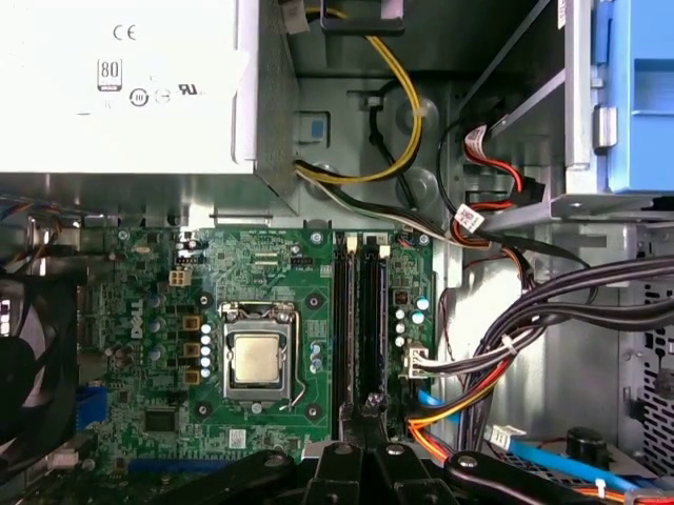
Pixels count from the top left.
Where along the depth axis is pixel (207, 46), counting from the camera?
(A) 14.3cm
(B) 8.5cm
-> (A) 14.3cm
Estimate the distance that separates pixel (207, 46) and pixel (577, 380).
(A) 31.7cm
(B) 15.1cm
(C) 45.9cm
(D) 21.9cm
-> (A) 31.7cm
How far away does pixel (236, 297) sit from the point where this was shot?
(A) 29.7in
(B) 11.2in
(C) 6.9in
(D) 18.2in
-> (B) 11.2in
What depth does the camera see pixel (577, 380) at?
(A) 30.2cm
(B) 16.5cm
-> (A) 30.2cm
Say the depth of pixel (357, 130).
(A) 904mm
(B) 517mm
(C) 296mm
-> (C) 296mm
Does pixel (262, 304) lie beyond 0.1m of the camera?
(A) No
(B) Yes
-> (B) Yes
